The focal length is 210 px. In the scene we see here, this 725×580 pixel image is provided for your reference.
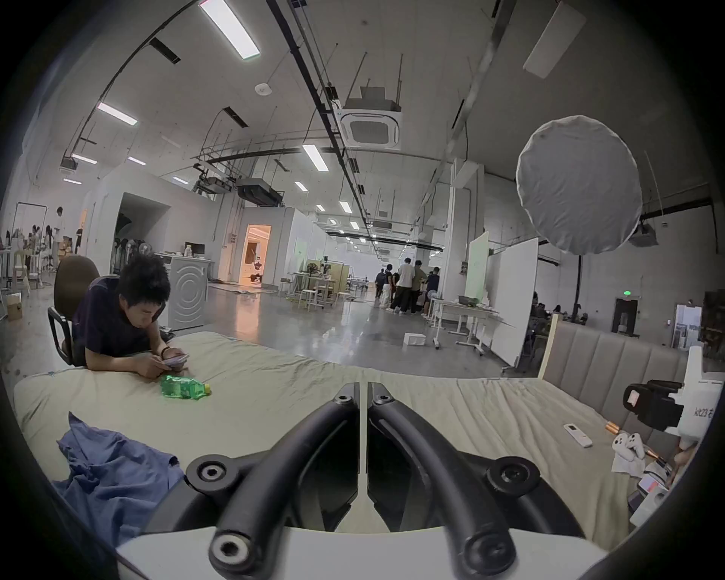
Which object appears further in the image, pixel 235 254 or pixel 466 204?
pixel 235 254

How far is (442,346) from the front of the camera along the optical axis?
3360 millimetres

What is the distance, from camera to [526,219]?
6.047m

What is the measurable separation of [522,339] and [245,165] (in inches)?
342.89

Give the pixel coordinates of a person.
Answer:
(118,323)

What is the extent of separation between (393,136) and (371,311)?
4.438 m

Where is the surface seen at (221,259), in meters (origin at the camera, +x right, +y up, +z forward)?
(-4.832, 1.062, 6.323)

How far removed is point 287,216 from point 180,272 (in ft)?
18.336

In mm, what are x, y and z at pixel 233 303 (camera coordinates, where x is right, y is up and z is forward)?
(-2896, -281, 4268)

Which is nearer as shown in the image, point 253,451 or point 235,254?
point 253,451

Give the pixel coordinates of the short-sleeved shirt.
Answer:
[113, 470]

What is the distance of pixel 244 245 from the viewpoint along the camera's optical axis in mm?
6868

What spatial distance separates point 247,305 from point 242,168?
16.724ft

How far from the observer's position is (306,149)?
374.8cm

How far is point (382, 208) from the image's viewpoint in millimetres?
8158

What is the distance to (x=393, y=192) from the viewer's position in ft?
25.166

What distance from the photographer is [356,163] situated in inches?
256.01

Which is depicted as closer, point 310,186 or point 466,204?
point 466,204

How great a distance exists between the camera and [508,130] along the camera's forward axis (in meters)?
3.258
